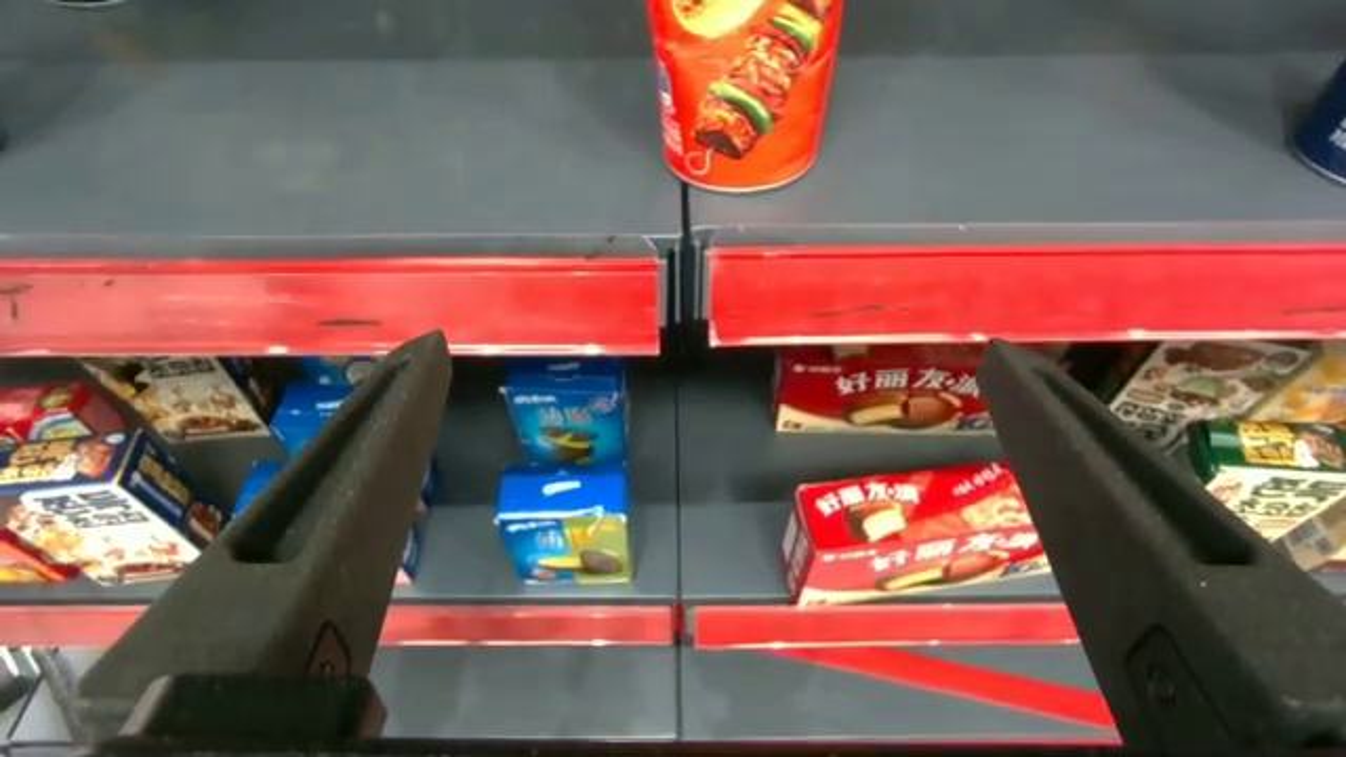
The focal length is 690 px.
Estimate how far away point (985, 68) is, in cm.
35.9
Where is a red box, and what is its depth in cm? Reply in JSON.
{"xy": [928, 528], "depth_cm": 53.5}
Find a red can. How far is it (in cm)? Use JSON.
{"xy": [745, 51], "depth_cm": 26.2}
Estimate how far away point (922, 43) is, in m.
0.377
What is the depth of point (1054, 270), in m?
0.285
